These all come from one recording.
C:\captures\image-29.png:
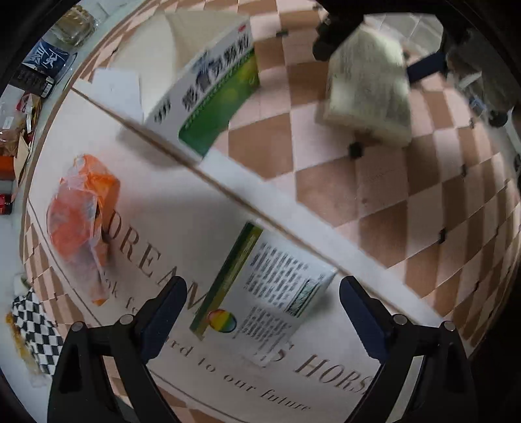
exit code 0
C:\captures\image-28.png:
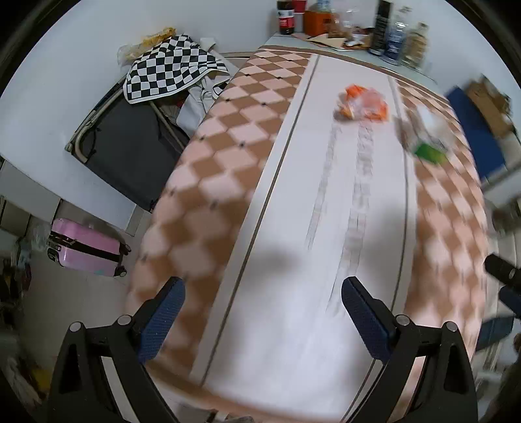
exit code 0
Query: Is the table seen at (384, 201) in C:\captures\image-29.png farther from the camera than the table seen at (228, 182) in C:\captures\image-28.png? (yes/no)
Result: no
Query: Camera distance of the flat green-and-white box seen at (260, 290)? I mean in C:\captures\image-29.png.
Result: 130 millimetres
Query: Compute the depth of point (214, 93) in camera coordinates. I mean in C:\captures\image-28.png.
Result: 692 millimetres
